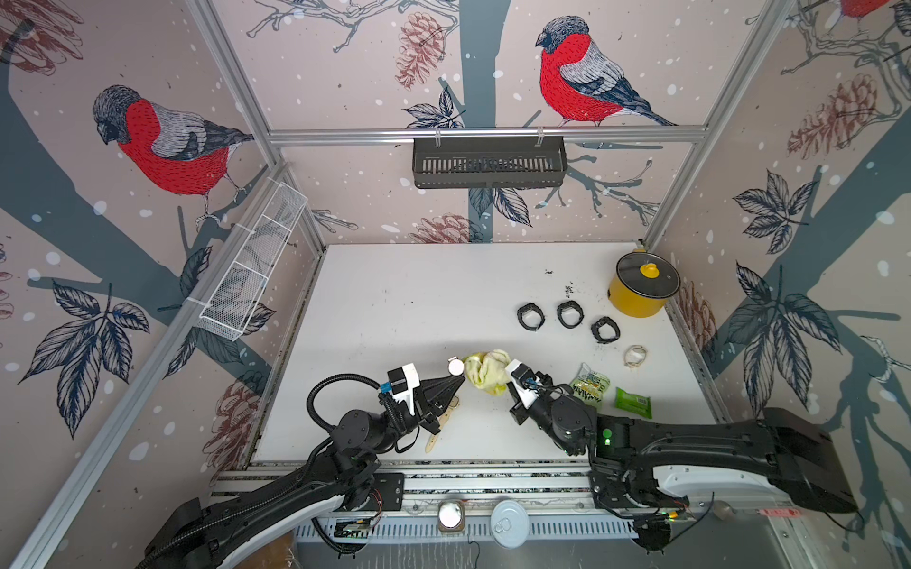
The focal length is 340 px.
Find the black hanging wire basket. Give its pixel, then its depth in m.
(479, 161), 1.079 m
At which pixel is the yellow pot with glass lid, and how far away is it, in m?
(642, 283), 0.983 m
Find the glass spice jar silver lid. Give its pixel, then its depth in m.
(450, 511), 0.637 m
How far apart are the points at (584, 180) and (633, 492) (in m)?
0.835
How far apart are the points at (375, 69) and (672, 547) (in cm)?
123.9
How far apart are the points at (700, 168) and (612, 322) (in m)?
0.518
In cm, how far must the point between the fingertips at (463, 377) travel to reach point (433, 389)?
6.2
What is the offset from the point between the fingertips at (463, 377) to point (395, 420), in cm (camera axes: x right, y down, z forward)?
-12.1, 6.5, -3.6
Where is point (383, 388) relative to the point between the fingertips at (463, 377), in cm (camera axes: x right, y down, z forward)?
-13.1, -0.8, -8.3
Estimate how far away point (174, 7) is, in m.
0.695
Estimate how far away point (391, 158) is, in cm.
102.1
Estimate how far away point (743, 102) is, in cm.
85.0
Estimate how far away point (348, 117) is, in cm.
92.4
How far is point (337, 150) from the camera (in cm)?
100.1
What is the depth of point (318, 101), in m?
0.900
